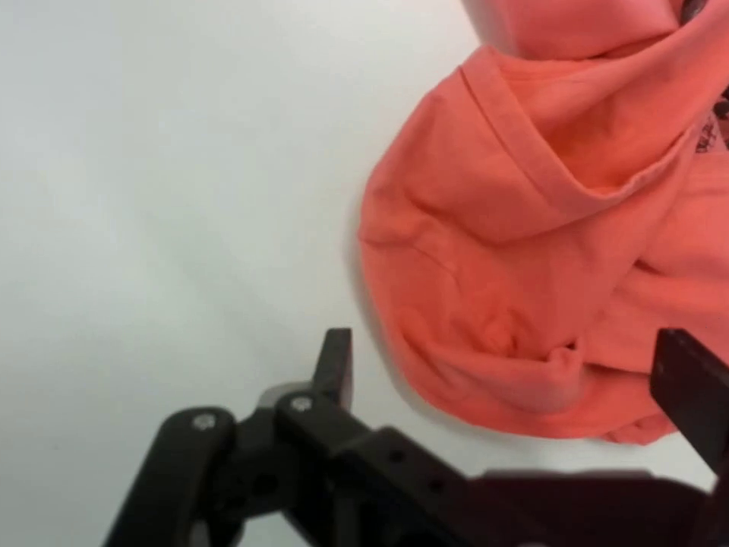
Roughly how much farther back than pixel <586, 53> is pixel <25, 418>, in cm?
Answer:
3.7 cm
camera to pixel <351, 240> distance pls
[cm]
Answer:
25.7 cm
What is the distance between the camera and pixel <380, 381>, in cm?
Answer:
27.5 cm
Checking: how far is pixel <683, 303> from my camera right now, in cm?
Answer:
24.6 cm
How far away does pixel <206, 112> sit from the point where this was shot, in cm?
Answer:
23.5 cm
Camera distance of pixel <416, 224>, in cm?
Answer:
23.5 cm
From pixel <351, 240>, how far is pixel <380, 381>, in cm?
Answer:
7.2 cm
